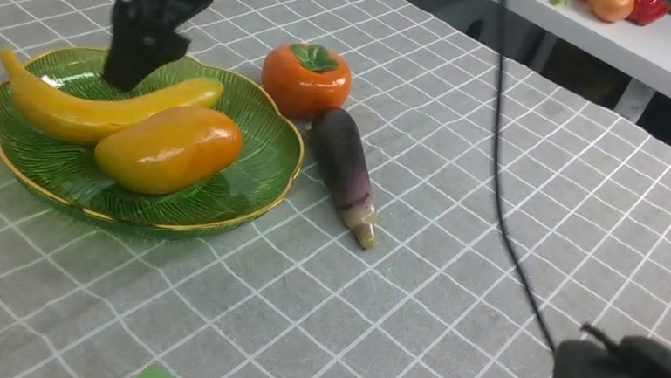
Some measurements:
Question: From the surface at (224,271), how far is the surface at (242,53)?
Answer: 364 mm.

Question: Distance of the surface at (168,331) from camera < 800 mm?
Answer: Yes.

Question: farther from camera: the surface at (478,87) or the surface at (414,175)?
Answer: The surface at (478,87).

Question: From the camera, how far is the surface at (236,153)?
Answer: 650 mm.

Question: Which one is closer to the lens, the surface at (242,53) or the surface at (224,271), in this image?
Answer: The surface at (224,271).

